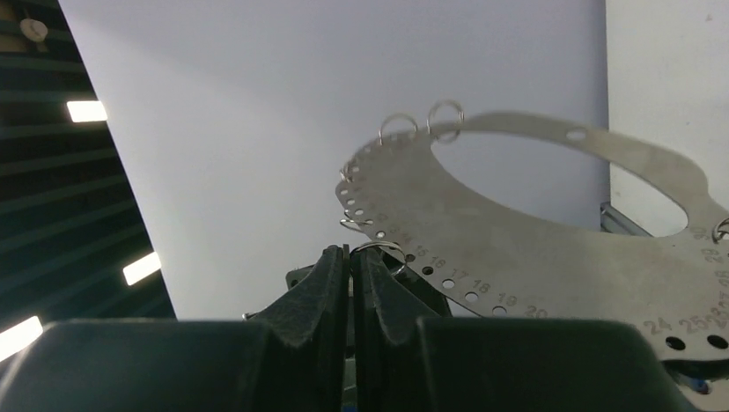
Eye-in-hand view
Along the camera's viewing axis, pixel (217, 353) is 3 cm out.
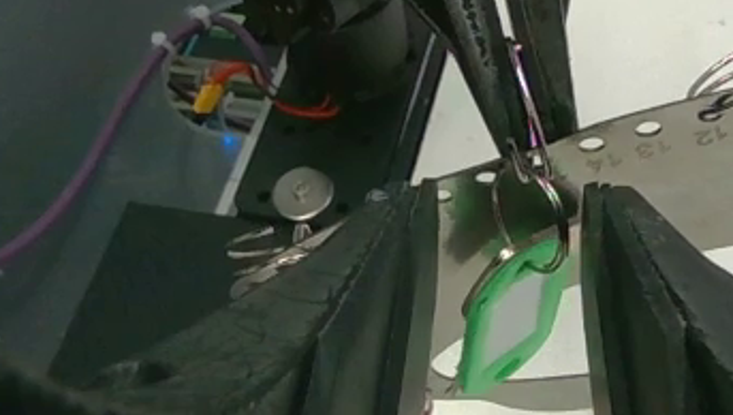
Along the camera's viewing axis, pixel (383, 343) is 11 cm out.
